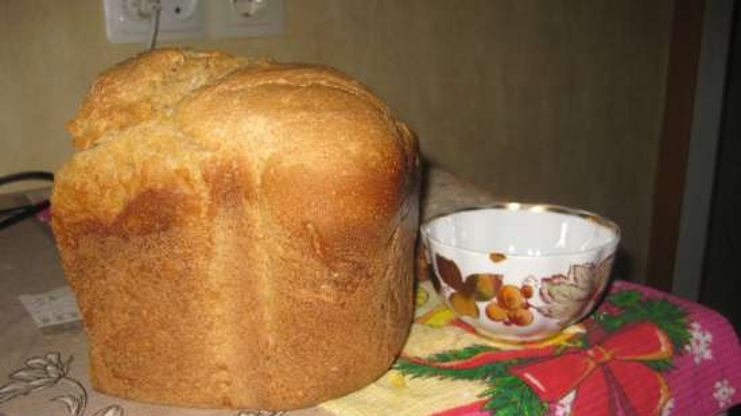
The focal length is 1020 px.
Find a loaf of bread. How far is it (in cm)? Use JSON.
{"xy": [237, 230], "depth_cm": 51.9}
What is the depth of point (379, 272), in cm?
53.2
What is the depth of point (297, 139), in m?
0.494
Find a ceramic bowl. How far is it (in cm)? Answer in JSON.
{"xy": [520, 267], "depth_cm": 56.2}
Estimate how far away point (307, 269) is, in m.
0.511
